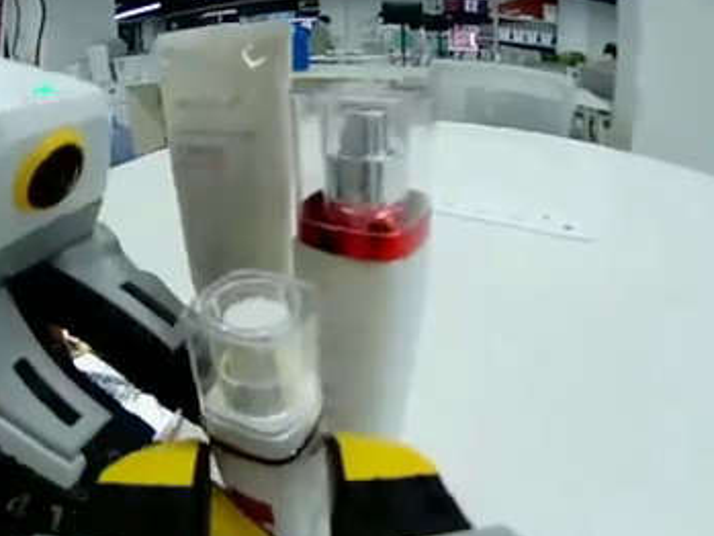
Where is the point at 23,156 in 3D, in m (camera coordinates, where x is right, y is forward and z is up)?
(-0.082, 0.081, 0.028)

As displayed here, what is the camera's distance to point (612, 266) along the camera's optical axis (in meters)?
0.361

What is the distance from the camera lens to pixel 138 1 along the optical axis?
4.293 meters

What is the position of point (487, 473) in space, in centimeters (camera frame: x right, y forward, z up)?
(6.7, 18.5, -9.8)

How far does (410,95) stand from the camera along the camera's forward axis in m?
0.112

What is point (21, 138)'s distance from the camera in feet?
0.258

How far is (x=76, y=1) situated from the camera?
10.447 ft

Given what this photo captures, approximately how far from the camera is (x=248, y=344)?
0.313 feet

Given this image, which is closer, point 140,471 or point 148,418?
point 140,471

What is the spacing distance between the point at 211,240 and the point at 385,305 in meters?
0.072

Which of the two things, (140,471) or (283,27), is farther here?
(283,27)

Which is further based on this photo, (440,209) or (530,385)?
(440,209)

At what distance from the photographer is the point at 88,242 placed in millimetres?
141

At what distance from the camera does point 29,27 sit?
2856 mm

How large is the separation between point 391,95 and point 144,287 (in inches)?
4.50

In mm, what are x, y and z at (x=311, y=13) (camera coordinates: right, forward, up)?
(-472, 5103, 3463)

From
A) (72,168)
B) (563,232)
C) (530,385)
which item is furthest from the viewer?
(563,232)

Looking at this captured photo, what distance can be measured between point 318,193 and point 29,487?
0.638ft

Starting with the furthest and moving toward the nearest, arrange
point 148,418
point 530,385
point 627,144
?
point 627,144, point 530,385, point 148,418

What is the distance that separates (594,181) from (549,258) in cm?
32.5

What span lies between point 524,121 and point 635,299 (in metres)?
0.832

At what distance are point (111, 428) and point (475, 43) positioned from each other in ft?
16.642

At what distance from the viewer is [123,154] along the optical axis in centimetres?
308.7
